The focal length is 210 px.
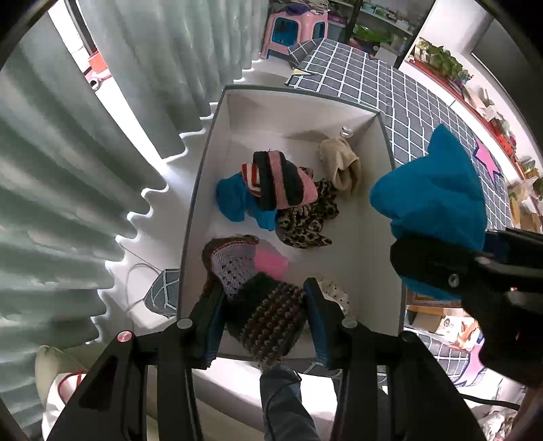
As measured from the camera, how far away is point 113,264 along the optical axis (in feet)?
2.423

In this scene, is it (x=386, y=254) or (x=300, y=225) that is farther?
(x=300, y=225)

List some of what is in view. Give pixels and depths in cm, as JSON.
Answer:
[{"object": "white box", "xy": [200, 189], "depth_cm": 17.6}]

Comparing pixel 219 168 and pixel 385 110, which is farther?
pixel 385 110

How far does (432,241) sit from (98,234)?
0.859 m

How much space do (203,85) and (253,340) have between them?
98.8 cm

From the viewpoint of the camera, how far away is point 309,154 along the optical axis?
0.286m

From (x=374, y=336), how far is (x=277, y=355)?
43mm

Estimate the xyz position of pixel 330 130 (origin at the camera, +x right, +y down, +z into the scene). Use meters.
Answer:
(0.092, -0.143, 0.262)

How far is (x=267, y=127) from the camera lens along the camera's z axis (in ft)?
0.891

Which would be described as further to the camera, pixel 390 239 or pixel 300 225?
pixel 300 225

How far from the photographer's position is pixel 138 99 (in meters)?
0.488

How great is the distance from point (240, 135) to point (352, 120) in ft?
0.534

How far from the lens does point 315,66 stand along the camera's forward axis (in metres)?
0.344

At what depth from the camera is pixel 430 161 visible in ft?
0.229

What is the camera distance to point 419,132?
32.3 centimetres

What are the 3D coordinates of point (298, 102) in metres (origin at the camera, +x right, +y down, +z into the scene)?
(0.039, -0.158, 0.220)

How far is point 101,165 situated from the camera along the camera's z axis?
0.467 metres
